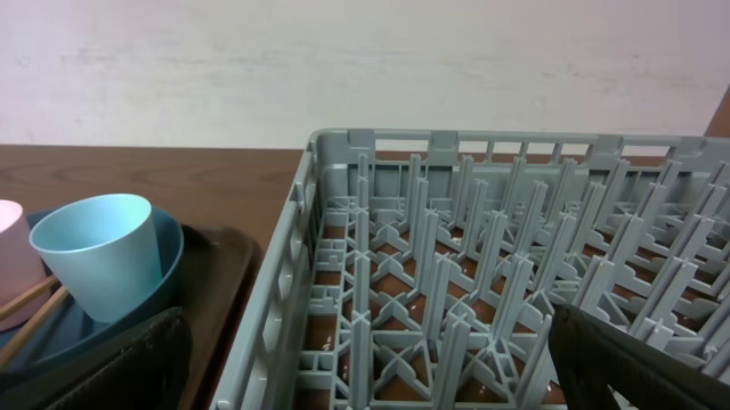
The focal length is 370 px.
Prompt: In this picture, how far from the camera is the pink cup @ (21,267) (millimeters)?
Response: About 275 millimeters.

Prompt: Looking at the gripper, is the pink cup @ (21,267) off to its left or its right?
Response: For the pink cup @ (21,267), it's left.

Prompt: how far forward must the claw go to be level with the blue plate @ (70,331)
Answer in millimeters.
Response: The blue plate: 145 millimeters.

Prompt: how much further does the gripper need to advance to be level with the light blue cup @ (115,245)
Answer in millimeters.
Response: The light blue cup @ (115,245) is 145 millimeters ahead.

Prompt: Does the light blue cup @ (115,245) appear on the left or right relative to the tool tip?
Response: Easy: left.

Prompt: What's the left-right separation from the fingertips to the blue plate (millimeters)?
Response: Close to 229 millimeters to the left.

